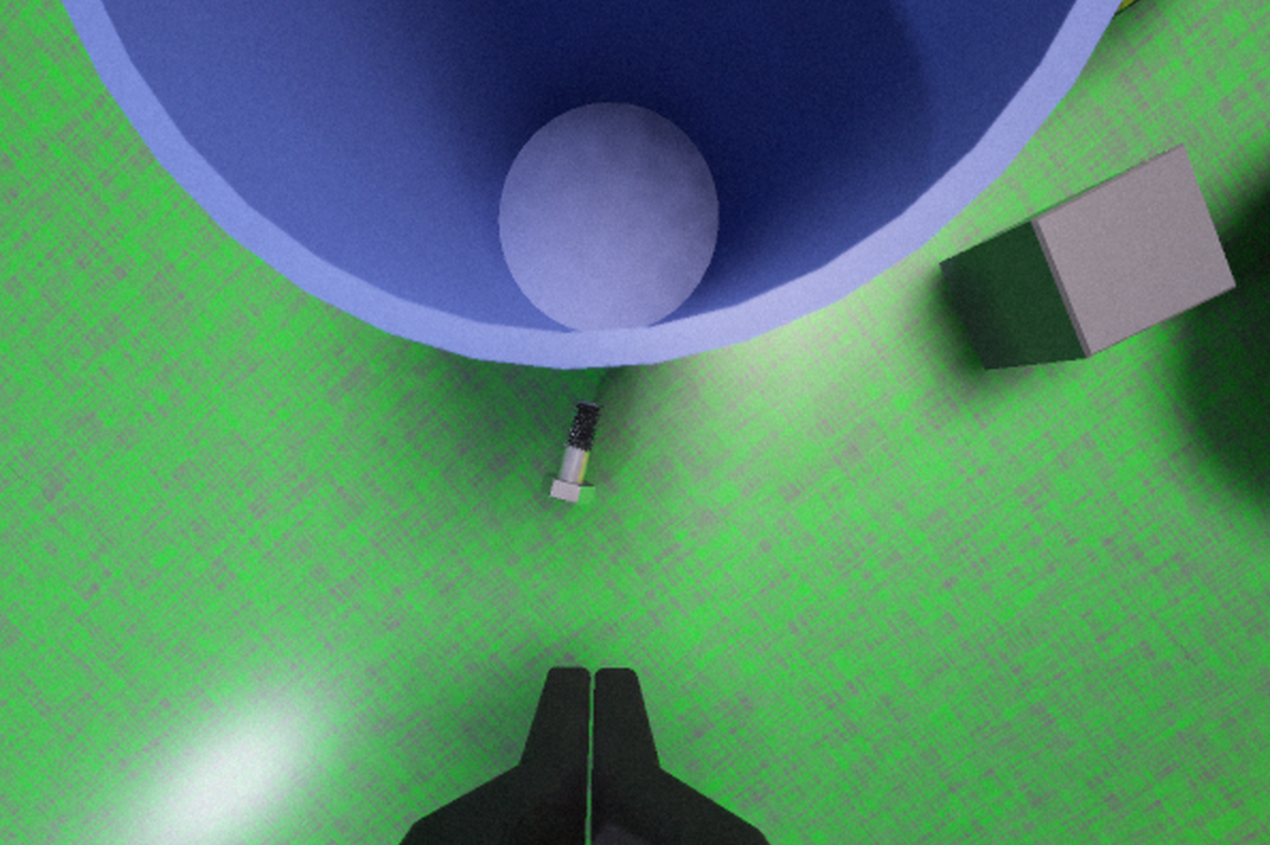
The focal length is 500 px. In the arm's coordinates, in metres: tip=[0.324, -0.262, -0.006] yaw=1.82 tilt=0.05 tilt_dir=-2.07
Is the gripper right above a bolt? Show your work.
Bolt: pixel (575, 459)
Spot straight below the gripper: (599, 623)
Gap right in the picture: about -0.007 m
Gap up in the picture: about 0.048 m
Picture right, in the arm's axes = (cos(yaw), sin(yaw)) = (cos(1.82), sin(1.82)) = (-0.247, 0.969)
Picture up, in the arm's axes = (-sin(yaw), cos(yaw)) = (-0.969, -0.247)
Move = gap right * picture right + gap up * picture up = -0.007 * (-0.247, 0.969) + 0.048 * (-0.969, -0.247) = (-0.045, -0.019) m
New position = tip + move = (0.324, -0.262) + (-0.045, -0.019) = (0.279, -0.281) m
Distance to move = sqrt((-0.045)^2 + (-0.019)^2) = 0.049 m
Lined up (within 0.02 m)? 0.049 >= 0.02, so no
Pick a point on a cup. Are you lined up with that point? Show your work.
Cup: pixel (585, 129)
Spot straight below the gripper: (599, 623)
Gap right in the picture: about -0.007 m
Gap up in the picture: about 0.132 m
Picture right, in the arm's axes = (cos(yaw), sin(yaw)) = (cos(1.82), sin(1.82)) = (-0.247, 0.969)
Picture up, in the arm's axes = (-sin(yaw), cos(yaw)) = (-0.969, -0.247)
Move = gap right * picture right + gap up * picture up = -0.007 * (-0.247, 0.969) + 0.132 * (-0.969, -0.247) = (-0.126, -0.039) m
New position = tip + move = (0.324, -0.262) + (-0.126, -0.039) = (0.198, -0.301) m
Distance to move = sqrt((-0.126)^2 + (-0.039)^2) = 0.132 m
Lined up (within 0.02 m)? 0.132 >= 0.02, so no
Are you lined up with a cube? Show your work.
Cube: pixel (1091, 267)
Spot straight below the gripper: (599, 623)
Gap right in the picture: about 0.098 m
Gap up in the picture: about 0.093 m
Picture right, in the arm's axes = (cos(yaw), sin(yaw)) = (cos(1.82), sin(1.82)) = (-0.247, 0.969)
Picture up, in the arm's axes = (-sin(yaw), cos(yaw)) = (-0.969, -0.247)
Move = gap right * picture right + gap up * picture up = 0.098 * (-0.247, 0.969) + 0.093 * (-0.969, -0.247) = (-0.114, 0.072) m
New position = tip + move = (0.324, -0.262) + (-0.114, 0.072) = (0.210, -0.190) m
Distance to move = sqrt((-0.114)^2 + 0.072^2) = 0.135 m
Lined up (within 0.02 m)? 0.135 >= 0.02, so no
